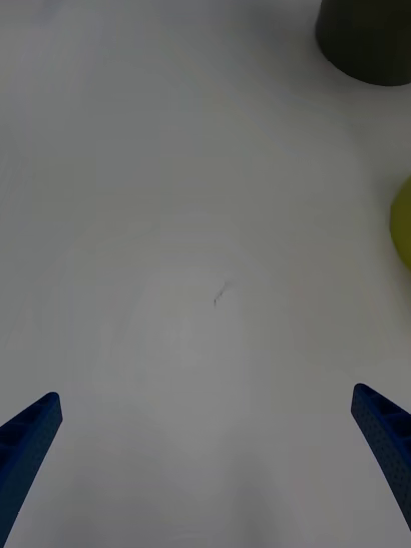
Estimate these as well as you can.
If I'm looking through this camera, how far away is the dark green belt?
Not in this picture

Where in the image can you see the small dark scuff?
(220, 294)

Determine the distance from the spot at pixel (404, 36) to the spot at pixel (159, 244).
About 14.3 inches

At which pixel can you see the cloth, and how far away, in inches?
Not in frame

